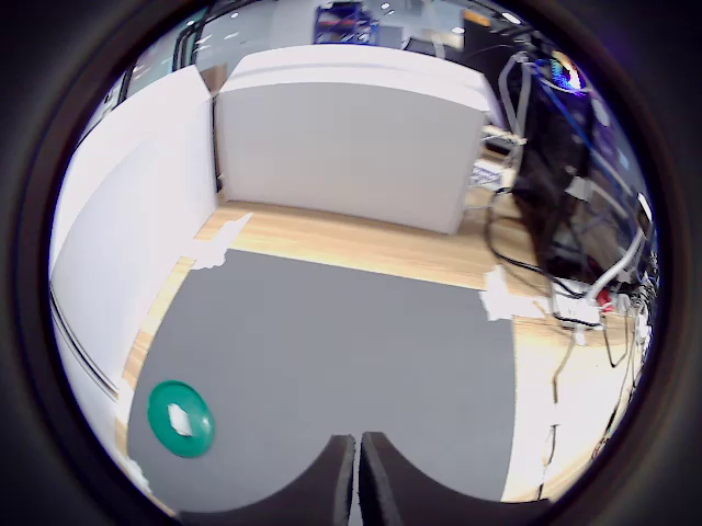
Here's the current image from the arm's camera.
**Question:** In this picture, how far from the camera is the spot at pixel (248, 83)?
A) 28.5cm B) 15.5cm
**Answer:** A

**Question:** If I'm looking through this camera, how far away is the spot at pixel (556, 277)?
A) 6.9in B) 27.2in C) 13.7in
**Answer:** C

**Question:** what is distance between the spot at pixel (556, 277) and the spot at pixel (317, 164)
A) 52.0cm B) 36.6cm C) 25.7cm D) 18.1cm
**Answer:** B

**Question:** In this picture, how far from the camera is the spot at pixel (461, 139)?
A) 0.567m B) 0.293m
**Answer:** B

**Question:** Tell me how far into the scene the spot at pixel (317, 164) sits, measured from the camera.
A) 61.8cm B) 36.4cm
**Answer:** B

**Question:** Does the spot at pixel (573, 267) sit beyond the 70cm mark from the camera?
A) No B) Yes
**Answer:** A

